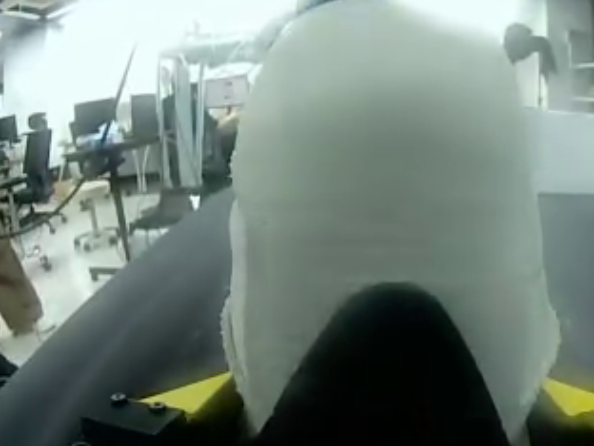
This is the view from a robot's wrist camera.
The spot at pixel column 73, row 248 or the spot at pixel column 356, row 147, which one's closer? spot at pixel column 356, row 147
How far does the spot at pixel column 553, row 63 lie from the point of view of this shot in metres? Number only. 3.91
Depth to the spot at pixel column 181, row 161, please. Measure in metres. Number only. 2.19
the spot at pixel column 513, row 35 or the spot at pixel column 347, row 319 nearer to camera spot at pixel column 347, row 319
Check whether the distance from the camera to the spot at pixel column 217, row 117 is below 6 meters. Yes.
